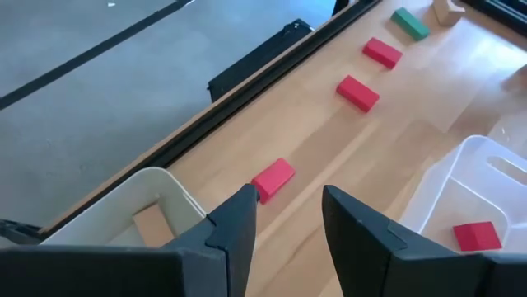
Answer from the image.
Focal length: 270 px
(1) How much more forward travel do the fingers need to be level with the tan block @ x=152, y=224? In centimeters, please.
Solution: 16.1 centimeters
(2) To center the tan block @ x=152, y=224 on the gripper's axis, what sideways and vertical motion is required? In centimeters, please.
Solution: left: 14.1 centimeters, then down: 12.8 centimeters
